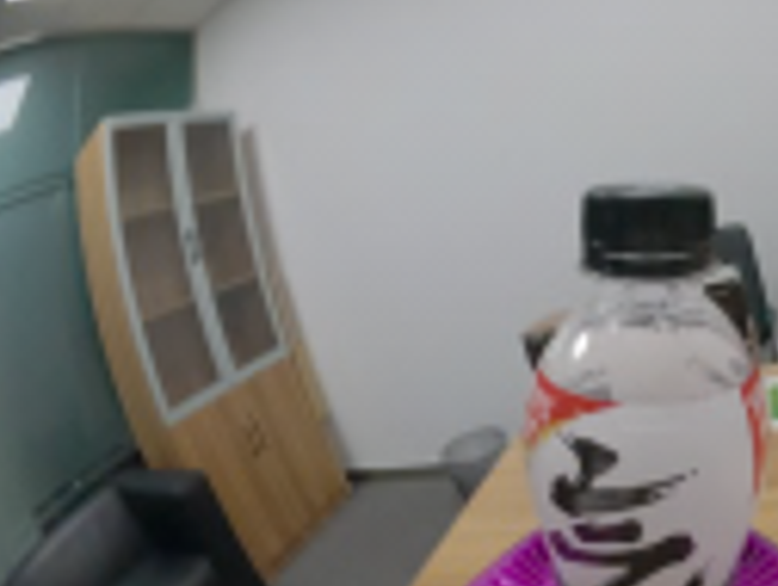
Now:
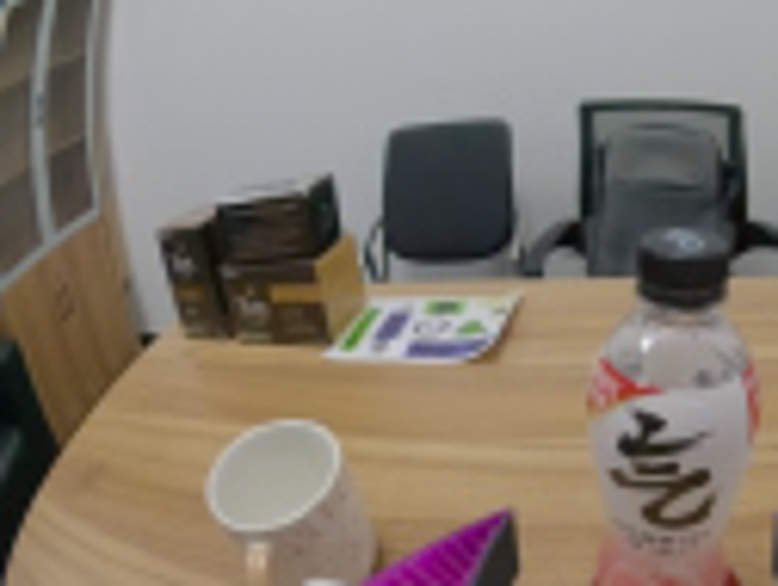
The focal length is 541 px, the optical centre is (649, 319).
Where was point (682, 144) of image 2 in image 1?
out of view
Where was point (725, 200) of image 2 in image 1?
out of view
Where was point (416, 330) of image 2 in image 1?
out of view
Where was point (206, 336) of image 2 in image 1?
hidden
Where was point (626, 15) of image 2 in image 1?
out of view
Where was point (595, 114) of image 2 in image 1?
out of view
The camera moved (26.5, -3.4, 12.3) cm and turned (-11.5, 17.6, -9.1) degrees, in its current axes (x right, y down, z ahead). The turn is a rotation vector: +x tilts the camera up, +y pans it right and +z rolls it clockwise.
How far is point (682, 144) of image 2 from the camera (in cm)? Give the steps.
Match in image 1: out of view, so can't triangulate
Estimated depth: about 119.9 cm
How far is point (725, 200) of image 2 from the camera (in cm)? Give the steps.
Match in image 1: out of view, so can't triangulate
Estimated depth: about 124.2 cm
